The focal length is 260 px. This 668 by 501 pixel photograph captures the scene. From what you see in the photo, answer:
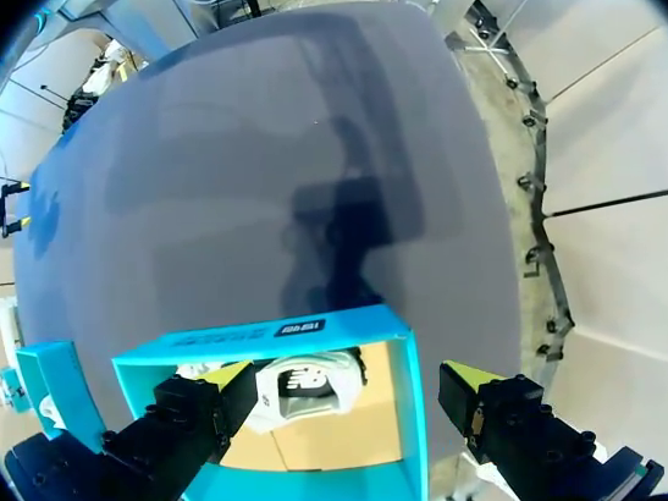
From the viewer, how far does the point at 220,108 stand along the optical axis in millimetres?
376

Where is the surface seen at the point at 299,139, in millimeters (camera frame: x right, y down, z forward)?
(-54, -169, 368)

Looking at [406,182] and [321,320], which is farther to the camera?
[406,182]

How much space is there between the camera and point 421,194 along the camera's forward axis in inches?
14.17

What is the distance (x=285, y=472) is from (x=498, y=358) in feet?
1.422

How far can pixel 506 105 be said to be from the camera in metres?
1.151

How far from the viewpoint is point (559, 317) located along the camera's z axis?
3.519ft

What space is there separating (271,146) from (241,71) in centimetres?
19.6

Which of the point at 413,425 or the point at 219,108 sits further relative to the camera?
the point at 219,108

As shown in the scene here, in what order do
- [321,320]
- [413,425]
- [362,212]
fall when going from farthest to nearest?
[362,212] → [321,320] → [413,425]

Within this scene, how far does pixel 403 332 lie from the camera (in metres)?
0.211

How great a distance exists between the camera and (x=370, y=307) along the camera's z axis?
337 millimetres

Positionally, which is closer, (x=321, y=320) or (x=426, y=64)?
(x=321, y=320)

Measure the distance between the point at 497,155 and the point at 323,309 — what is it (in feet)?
4.393

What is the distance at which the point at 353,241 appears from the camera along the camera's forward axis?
1.178 feet

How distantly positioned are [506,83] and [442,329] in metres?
1.766

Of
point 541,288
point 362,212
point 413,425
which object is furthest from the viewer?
point 541,288

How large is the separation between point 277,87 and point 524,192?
136.8 centimetres

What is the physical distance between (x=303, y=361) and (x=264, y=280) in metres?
0.139

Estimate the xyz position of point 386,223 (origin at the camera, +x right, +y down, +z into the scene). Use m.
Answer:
(0.074, -0.039, 0.359)

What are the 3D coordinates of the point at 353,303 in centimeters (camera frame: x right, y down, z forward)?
(2.7, 7.4, 35.5)

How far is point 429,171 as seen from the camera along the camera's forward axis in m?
0.361

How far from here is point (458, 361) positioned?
1.134ft
